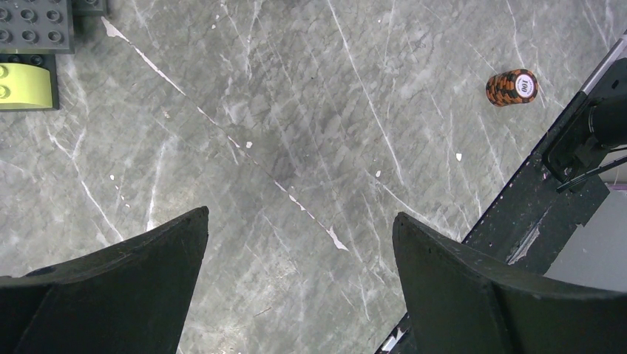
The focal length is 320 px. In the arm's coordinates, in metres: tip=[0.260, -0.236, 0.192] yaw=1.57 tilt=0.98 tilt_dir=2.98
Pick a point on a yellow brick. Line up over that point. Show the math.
Yellow brick: at (25, 85)
Where the gripper would land: (265, 207)
Offset right in the image ≈ -0.196 m
Offset up in the image ≈ 0.096 m
Image right, in the arm's axes = (cos(yaw), sin(yaw)) = (cos(1.57), sin(1.57)) = (0.001, 1.000)
Image up, in the arm's axes = (-sin(yaw), cos(yaw)) = (-1.000, 0.001)
Move = offset right × image right + offset up × image up = -0.196 × (0.001, 1.000) + 0.096 × (-1.000, 0.001) = (-0.096, -0.196) m
Goal = tip + move = (0.260, -0.236) + (-0.096, -0.196) = (0.164, -0.432) m
Distance to move = √((-0.096)² + (-0.196)²) = 0.218 m
Lined up already (within 0.02 m)? 0.218 ≥ 0.02, so no
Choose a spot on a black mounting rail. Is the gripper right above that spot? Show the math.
Black mounting rail: at (562, 147)
Where the gripper would land: (265, 207)
Offset right in the image ≈ 0.374 m
Offset up in the image ≈ 0.079 m
Image right, in the arm's axes = (cos(yaw), sin(yaw)) = (cos(1.57), sin(1.57)) = (0.001, 1.000)
Image up, in the arm's axes = (-sin(yaw), cos(yaw)) = (-1.000, 0.001)
Move = offset right × image right + offset up × image up = 0.374 × (0.001, 1.000) + 0.079 × (-1.000, 0.001) = (-0.079, 0.374) m
Goal = tip + move = (0.260, -0.236) + (-0.079, 0.374) = (0.181, 0.138) m
Distance to move = √((-0.079)² + 0.374²) = 0.382 m
Lined up (within 0.02 m)? 0.382 ≥ 0.02, so no
